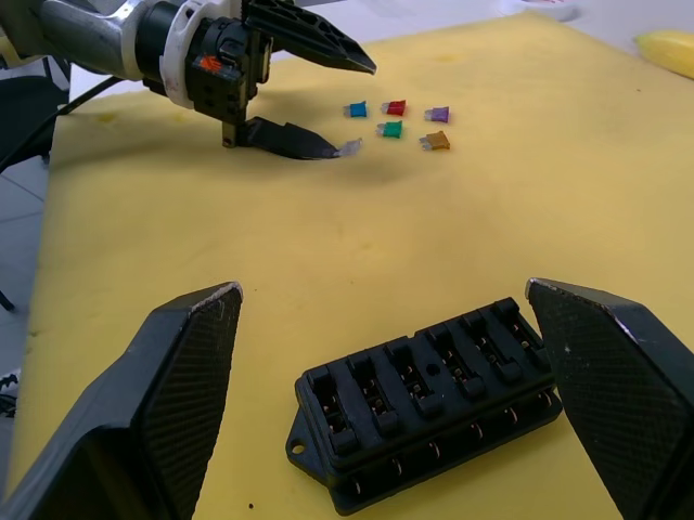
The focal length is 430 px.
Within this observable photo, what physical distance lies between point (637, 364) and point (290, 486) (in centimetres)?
13.1

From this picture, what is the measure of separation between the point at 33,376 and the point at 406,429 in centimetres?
16.9

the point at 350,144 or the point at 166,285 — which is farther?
the point at 350,144

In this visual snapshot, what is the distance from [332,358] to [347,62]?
0.17m

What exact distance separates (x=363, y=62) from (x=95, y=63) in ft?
0.59

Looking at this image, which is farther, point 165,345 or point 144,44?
point 144,44

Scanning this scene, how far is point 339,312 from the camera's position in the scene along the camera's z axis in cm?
21.0

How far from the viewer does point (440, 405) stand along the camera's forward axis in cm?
14.2

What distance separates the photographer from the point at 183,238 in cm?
25.0

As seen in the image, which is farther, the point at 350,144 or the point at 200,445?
the point at 350,144

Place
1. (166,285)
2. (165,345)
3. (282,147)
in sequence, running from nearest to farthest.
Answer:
(165,345) → (166,285) → (282,147)

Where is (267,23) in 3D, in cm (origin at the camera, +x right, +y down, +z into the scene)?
(-4.6, -13.6, 25.0)

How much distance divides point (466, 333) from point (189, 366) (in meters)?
0.12

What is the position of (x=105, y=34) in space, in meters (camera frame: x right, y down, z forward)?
(-0.150, -0.139, 0.267)

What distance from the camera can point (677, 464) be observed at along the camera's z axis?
0.200 ft

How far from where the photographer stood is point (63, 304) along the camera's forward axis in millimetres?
219

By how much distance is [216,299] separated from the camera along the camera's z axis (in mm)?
90

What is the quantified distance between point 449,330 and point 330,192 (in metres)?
0.14

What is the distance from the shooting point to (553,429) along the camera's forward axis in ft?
0.55

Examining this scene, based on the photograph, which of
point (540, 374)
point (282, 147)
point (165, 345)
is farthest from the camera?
point (282, 147)

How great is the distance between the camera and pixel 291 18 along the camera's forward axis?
0.25m

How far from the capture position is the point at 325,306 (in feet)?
0.70

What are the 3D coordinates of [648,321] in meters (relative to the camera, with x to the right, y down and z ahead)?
(0.051, 0.011, 0.071)
